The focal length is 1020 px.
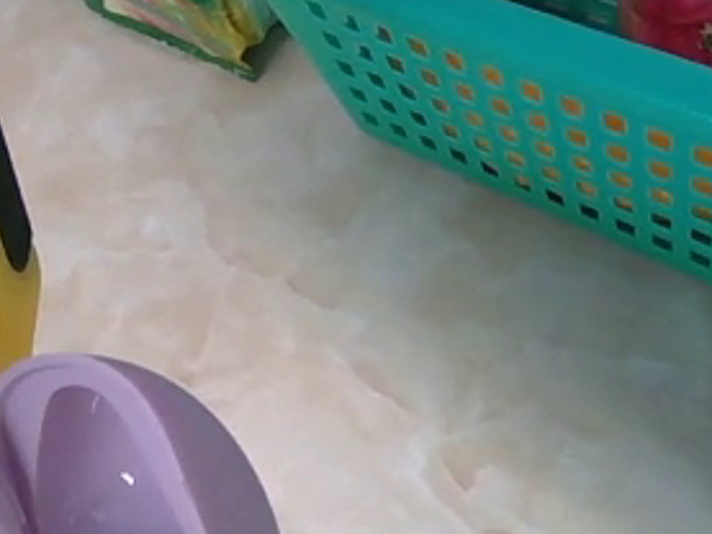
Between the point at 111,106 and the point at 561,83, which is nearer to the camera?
the point at 561,83

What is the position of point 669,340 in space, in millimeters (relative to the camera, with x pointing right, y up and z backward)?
(85, -20, -283)

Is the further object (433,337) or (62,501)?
(433,337)

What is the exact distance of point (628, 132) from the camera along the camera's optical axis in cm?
23.2

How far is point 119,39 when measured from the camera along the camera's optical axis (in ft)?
1.282

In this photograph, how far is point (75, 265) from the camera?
12.97 inches

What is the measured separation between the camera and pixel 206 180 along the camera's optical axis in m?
0.342

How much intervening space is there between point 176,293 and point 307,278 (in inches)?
1.66

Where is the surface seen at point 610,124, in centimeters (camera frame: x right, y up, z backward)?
(5.6, 3.1, -23.4)

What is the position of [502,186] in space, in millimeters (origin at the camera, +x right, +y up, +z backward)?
(43, 23, -308)

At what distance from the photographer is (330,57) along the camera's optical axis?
295mm

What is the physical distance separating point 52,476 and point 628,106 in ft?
0.478

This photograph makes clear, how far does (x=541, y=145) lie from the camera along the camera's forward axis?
26.6 cm

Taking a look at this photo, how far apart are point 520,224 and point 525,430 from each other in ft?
0.224

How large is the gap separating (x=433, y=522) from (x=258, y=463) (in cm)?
5.1

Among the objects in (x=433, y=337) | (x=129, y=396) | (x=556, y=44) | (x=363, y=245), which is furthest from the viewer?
(x=363, y=245)

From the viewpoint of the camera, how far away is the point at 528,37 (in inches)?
8.20

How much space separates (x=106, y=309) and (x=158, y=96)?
0.300ft

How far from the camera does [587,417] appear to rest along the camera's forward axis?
273mm

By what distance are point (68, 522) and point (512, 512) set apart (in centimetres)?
18.8

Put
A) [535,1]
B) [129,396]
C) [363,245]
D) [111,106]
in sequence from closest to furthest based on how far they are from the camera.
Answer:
[129,396] < [363,245] < [535,1] < [111,106]

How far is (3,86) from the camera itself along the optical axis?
386 millimetres

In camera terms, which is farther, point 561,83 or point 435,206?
point 435,206
